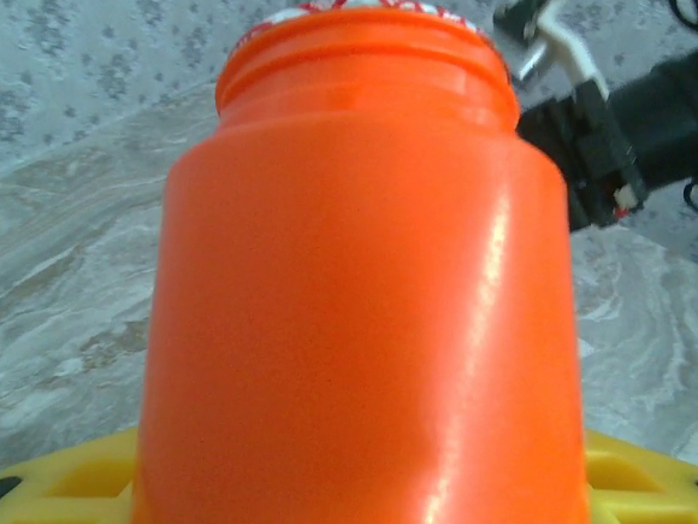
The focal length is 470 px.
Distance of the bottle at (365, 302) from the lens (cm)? 4.8 centimeters
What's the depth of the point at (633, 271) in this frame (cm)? 51.3 centimeters
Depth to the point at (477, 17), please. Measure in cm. 58.4 centimeters
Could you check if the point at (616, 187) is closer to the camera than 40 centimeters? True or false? true
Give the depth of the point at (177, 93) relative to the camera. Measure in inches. 22.2 inches
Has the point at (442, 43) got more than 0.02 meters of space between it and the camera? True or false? true
